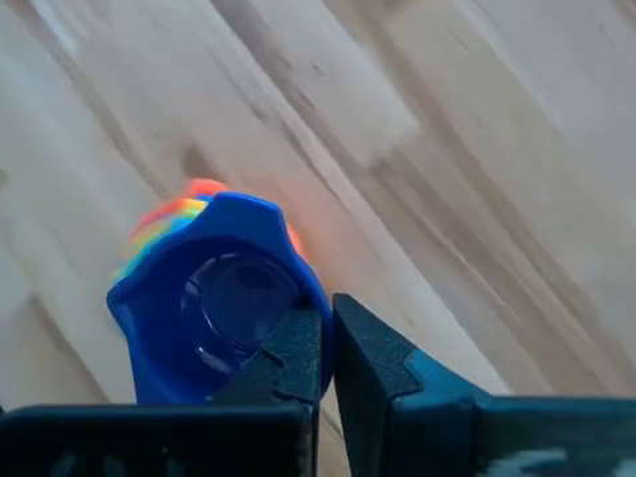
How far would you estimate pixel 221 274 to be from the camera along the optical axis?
12.3cm

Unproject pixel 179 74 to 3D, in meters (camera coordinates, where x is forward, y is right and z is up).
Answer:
(0.239, -0.079, 0.094)

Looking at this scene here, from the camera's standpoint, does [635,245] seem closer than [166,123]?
Yes

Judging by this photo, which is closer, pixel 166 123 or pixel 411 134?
pixel 411 134

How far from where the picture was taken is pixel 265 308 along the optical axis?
12.2cm

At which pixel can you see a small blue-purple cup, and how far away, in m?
(213, 316), 0.125 m

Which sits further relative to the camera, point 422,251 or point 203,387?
point 422,251

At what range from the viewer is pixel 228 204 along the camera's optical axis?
0.333ft

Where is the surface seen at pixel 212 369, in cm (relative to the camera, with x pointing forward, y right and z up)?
(12.2, -3.1, -3.8)

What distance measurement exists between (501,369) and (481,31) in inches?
6.44

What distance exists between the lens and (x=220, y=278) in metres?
0.123

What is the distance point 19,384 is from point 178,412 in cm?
35.6

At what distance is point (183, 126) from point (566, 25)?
0.195 metres

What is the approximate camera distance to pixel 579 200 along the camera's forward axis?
204 millimetres

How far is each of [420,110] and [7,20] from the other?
0.877ft

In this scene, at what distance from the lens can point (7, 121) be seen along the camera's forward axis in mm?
272

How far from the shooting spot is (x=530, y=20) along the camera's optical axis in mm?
198

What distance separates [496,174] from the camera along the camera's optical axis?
8.29 inches
